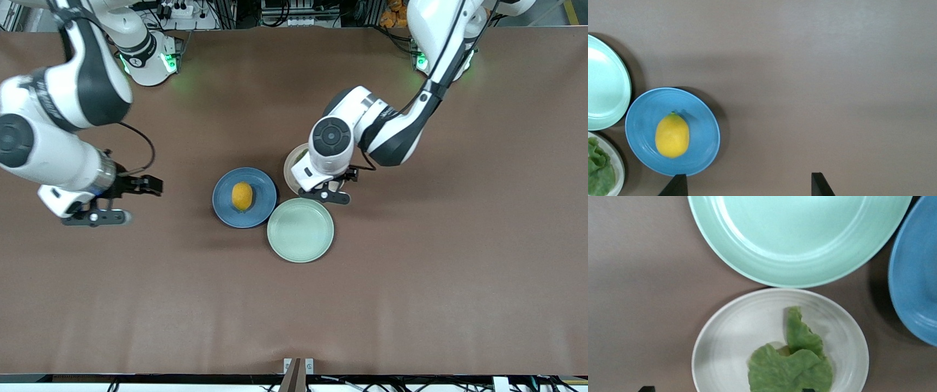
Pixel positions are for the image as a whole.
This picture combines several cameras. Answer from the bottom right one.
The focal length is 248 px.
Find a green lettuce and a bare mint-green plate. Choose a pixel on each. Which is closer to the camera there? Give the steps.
Green lettuce: at (790, 375), depth ~ 28.5 cm
Bare mint-green plate: at (793, 208), depth ~ 23.7 cm
Depths: 23.7 < 28.5
Closer to the camera: bare mint-green plate
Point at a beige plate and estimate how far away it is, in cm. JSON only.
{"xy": [724, 355], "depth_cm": 29.7}
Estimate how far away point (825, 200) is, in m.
0.234
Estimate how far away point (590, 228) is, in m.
0.255
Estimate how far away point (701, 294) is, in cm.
27.8
